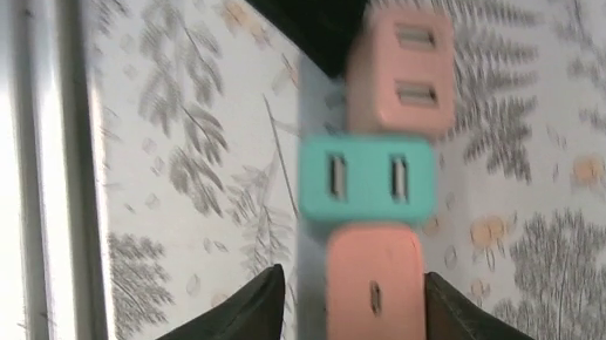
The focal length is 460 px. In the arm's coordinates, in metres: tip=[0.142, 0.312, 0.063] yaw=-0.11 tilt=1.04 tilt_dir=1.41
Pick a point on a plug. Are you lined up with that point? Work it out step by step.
Plug: at (375, 300)
Where the gripper would land if lowered vertically: (350, 281)
Gap right in the picture ≈ 0.006 m
Gap up in the picture ≈ -0.005 m
Picture right, in the arm's axes = (cos(yaw), sin(yaw)) = (cos(-0.11), sin(-0.11)) = (0.994, -0.110)
Picture up, in the arm's axes = (-sin(yaw), cos(yaw)) = (0.110, 0.994)
Move = gap right × picture right + gap up × picture up = 0.006 × (0.994, -0.110) + (-0.005) × (0.110, 0.994) = (0.005, -0.006) m
Goal = tip + move = (0.142, 0.312) + (0.005, -0.006) = (0.147, 0.306) m
Length of the move = √(0.005² + (-0.006)²) = 0.008 m
Lined up (within 0.02 m)? 0.008 < 0.02, so yes
